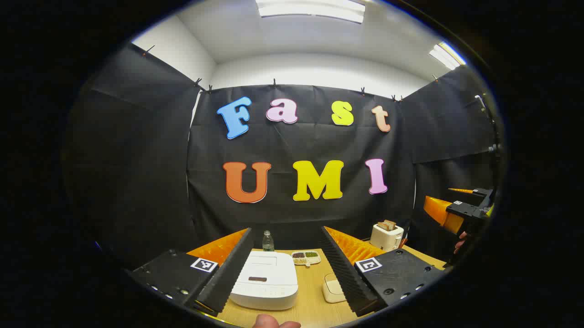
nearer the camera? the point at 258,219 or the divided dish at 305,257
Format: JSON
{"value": "divided dish at 305,257"}
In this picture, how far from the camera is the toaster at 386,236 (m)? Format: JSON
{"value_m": 0.540}
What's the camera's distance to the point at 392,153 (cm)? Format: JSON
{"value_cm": 90.2}
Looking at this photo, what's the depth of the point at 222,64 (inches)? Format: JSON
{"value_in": 46.3}
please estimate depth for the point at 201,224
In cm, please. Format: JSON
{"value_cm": 76.9}
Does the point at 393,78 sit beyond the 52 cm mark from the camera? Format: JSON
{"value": true}
